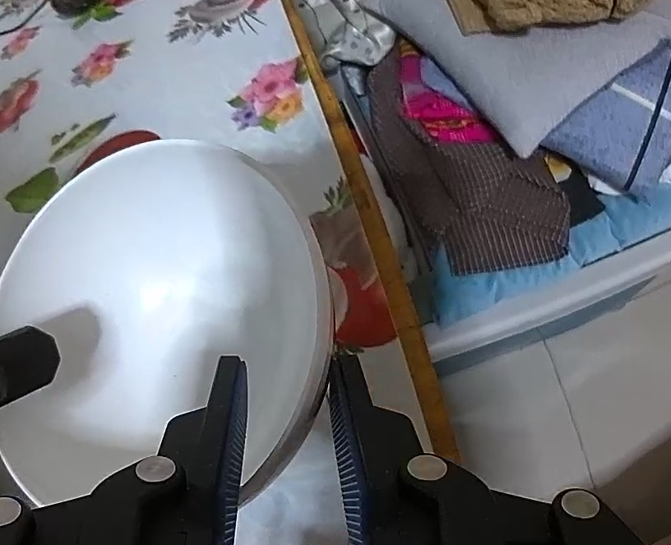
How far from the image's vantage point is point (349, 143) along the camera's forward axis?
0.24 meters

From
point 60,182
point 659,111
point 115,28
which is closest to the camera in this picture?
point 60,182

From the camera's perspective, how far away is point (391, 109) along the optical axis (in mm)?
565

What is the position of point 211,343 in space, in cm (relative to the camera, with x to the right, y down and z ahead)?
(-4.1, 2.4, 16.4)

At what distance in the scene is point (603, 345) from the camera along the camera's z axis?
2.689ft

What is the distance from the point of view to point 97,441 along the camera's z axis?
0.478 feet

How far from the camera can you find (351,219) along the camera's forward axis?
0.22 metres

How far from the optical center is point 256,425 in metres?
0.14

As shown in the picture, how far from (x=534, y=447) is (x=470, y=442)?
0.11m

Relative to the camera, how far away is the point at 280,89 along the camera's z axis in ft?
0.89

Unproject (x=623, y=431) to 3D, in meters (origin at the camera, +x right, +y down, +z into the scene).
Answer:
(0.506, 0.281, 0.750)

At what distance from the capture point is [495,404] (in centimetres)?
81.9

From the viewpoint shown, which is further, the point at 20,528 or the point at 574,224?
the point at 574,224

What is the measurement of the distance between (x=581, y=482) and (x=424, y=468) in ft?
2.72

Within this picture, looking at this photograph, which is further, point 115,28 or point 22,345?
point 115,28

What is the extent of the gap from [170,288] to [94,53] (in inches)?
11.60

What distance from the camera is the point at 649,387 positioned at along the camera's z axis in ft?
2.52

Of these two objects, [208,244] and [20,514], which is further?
[208,244]

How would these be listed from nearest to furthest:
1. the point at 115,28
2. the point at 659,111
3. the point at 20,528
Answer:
the point at 20,528 < the point at 115,28 < the point at 659,111

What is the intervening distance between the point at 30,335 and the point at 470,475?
0.404 feet

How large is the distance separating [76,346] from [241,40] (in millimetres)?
237

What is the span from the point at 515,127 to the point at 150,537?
0.47 m

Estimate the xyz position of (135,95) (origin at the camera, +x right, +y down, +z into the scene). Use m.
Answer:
(-0.133, -0.118, 0.306)
